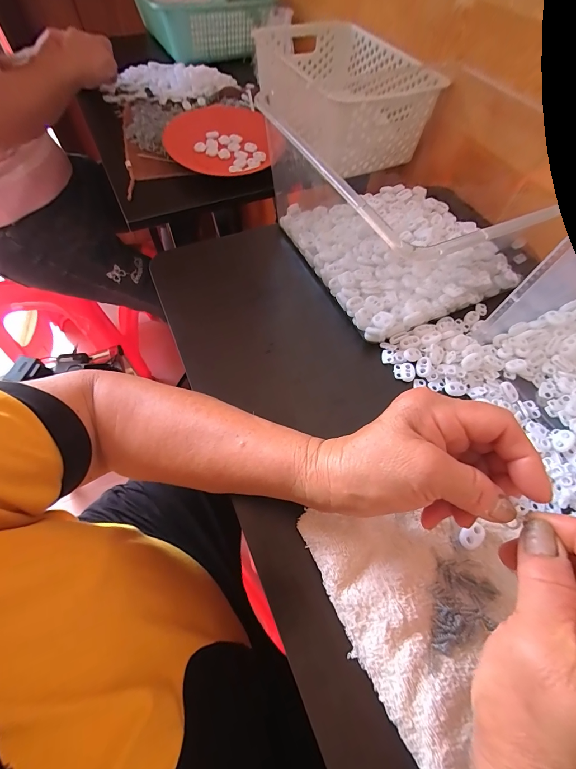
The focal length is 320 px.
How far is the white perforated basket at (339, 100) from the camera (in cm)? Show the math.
Edge pixels: (259, 85), (449, 85)
Physical size ≈ 33.5 cm
Apparent size = 449 − 259 = 190 px
Distance = focal length × physical size ÷ apparent size = 320 × 33.5 ÷ 190 = 56.4 cm
